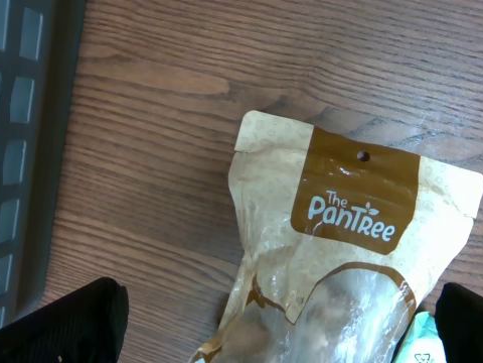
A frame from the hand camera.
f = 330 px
- the brown paper snack pouch side relative to gripper (left/right): Right
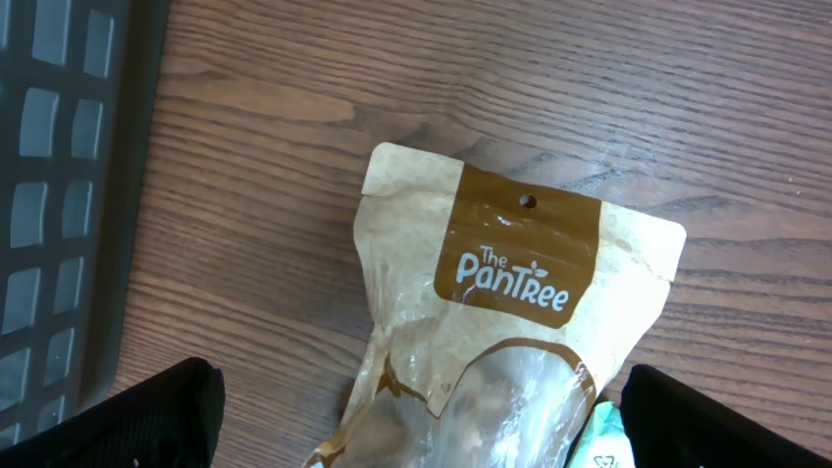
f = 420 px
- the brown paper snack pouch side relative to gripper (left/right): Right
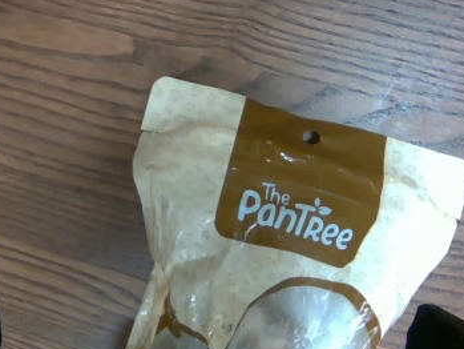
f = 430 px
- the packet side relative to gripper (left/right): Right
